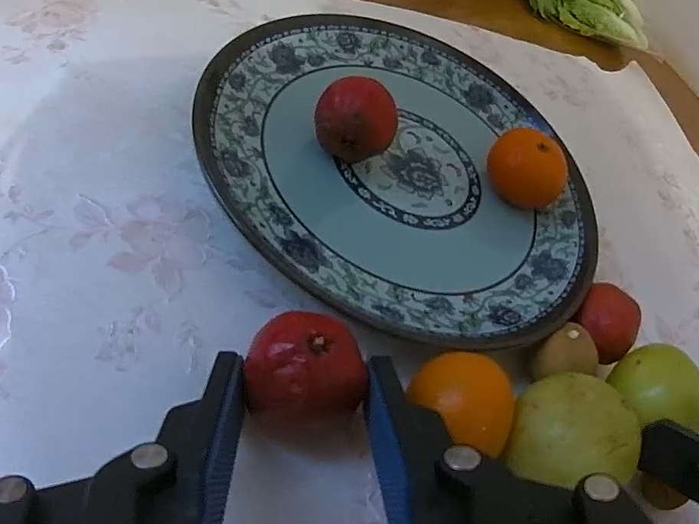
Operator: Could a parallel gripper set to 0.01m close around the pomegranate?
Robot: Nope.
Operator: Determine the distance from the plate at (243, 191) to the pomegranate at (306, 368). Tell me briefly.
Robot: About 0.068m apart.
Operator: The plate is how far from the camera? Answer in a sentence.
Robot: It's 0.151m away.
